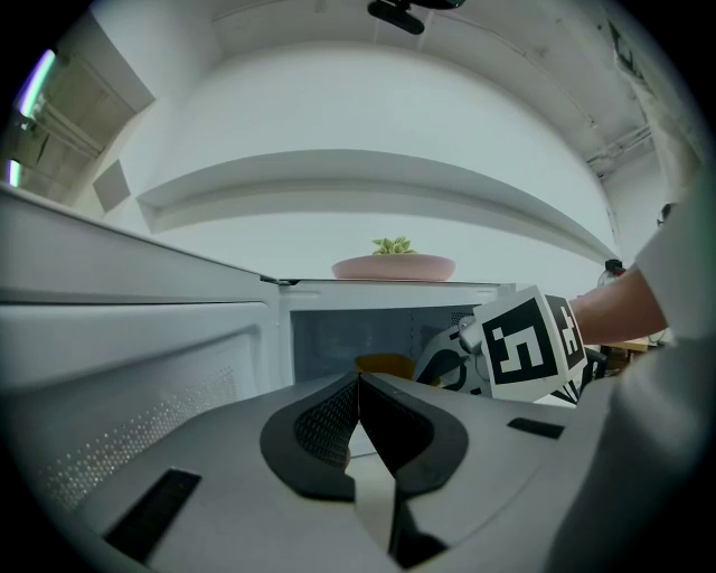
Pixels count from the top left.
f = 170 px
**Question:** how much deeper in the frame is the spot at [371, 194] than the spot at [263, 303]
**Answer:** 522 mm

**Question:** Distance from the spot at [263, 303] to the spot at [397, 162]?
**Answer:** 669 mm

**Question:** If I drew a straight line from the spot at [224, 329] to the spot at [253, 384], how long would it be?
**Answer:** 61 mm

**Question:** Determine whether the spot at [224, 329] or the spot at [295, 195] is closer to the camera.
**Answer:** the spot at [224, 329]

**Question:** Depth of the spot at [397, 162] from the viewer?
**Answer:** 537 mm

